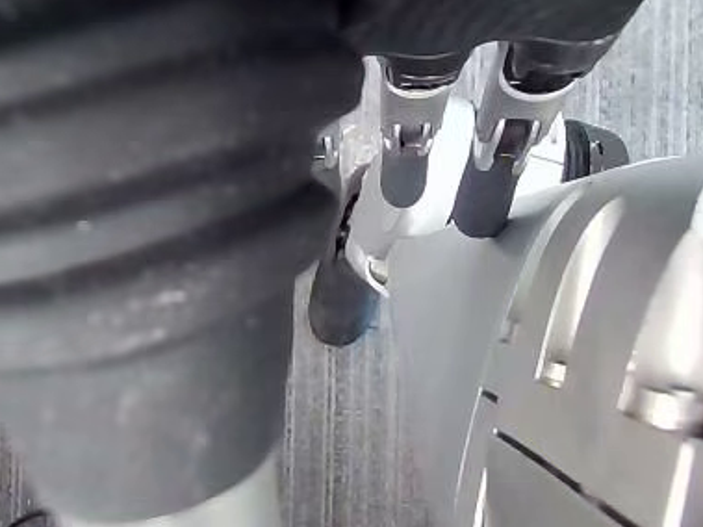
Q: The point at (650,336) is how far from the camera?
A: 82 mm
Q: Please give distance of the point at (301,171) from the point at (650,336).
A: 52 mm
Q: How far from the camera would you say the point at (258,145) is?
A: 60 mm
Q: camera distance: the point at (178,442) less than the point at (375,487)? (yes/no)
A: yes
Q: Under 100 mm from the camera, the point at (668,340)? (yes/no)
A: yes
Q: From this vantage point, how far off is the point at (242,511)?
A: 75 mm
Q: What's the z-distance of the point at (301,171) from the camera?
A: 66 mm
